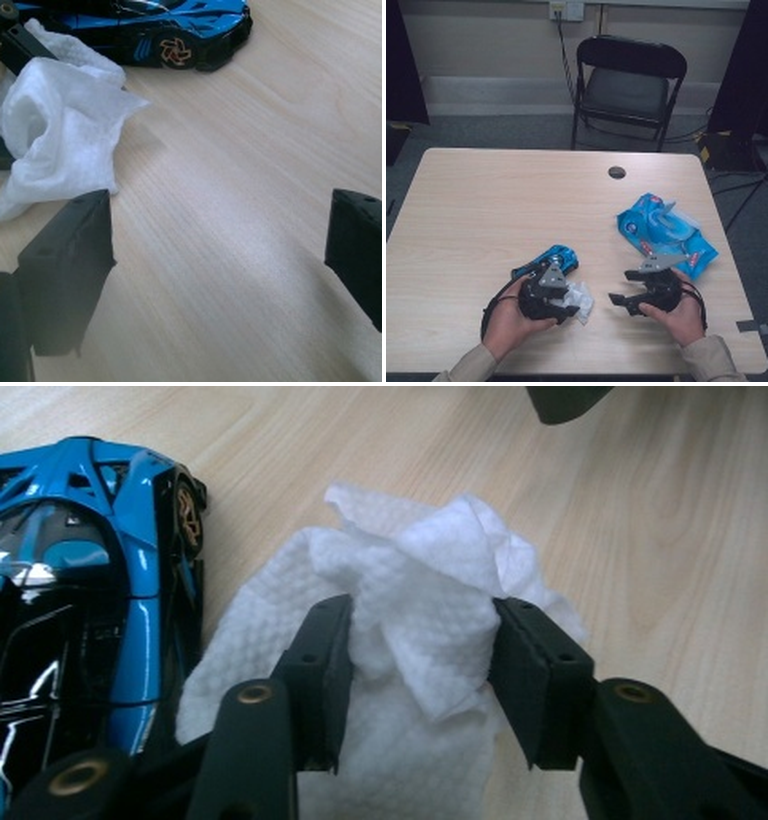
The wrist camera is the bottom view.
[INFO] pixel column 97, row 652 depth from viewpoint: 81 mm
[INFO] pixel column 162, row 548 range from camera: 97 mm
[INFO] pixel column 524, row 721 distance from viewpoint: 72 mm
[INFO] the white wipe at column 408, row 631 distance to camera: 85 mm
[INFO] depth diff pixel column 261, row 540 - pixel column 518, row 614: 46 mm
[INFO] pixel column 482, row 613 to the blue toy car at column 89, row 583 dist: 89 mm
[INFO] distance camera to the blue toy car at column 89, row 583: 89 mm
